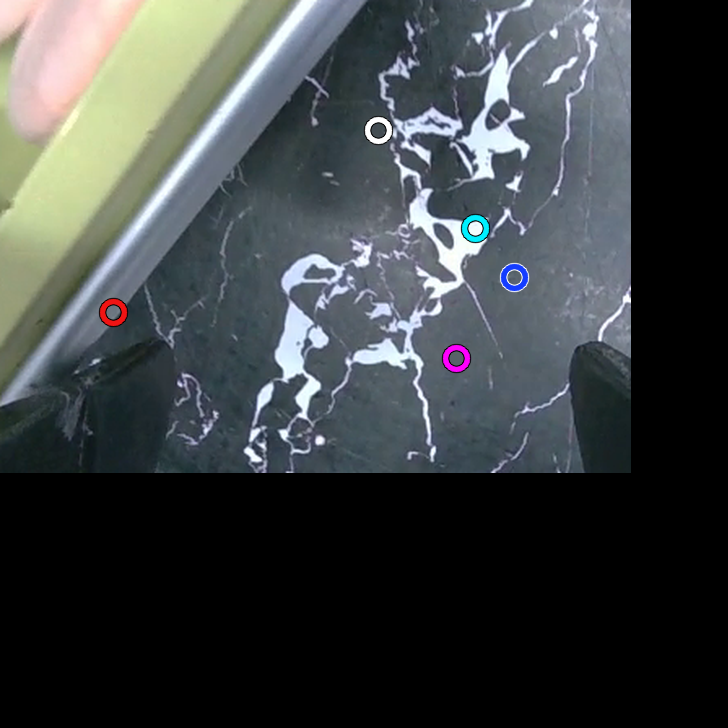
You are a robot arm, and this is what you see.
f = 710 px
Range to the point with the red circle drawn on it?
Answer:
Somewhere near 4.7 inches.
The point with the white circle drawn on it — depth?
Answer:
It's about 9.0 inches away.
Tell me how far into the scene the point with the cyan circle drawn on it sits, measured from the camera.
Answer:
I'd estimate 9.0 inches.
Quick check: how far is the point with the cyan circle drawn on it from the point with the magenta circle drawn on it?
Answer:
Just about 1.9 inches.
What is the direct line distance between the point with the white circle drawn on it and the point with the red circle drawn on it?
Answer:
Estimated: 5.1 inches.
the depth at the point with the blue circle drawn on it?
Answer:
9.1 inches from the camera.
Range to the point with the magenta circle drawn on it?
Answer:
Maybe 9.6 inches.
